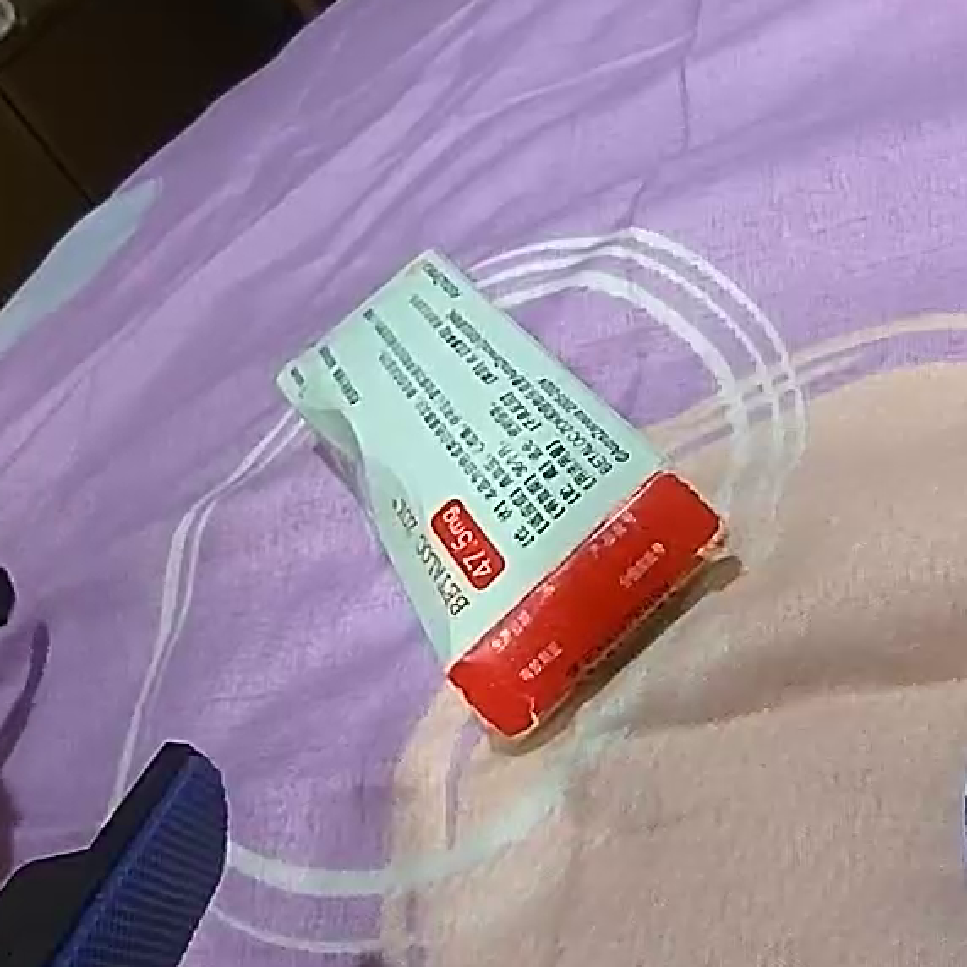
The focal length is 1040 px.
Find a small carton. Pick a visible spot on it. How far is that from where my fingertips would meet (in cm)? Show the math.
Where the fingertips would meet: pixel (608, 756), depth ≈ 12.9 cm
Small carton: pixel (511, 526), depth ≈ 15.1 cm
Ahead = object depth − fingertip depth = 15.1 − 12.9 = 2.2 cm
Right of the fingertips ≈ -1.4 cm
Down from the fingertips ≈ -2.8 cm
Total distance = √(ahead² + right² + down²) = √(2.2² + (-1.4)² + (-2.8)²) = 3.8 cm
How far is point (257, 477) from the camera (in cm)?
23.9
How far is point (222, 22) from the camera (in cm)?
126.8
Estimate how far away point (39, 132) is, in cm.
86.1
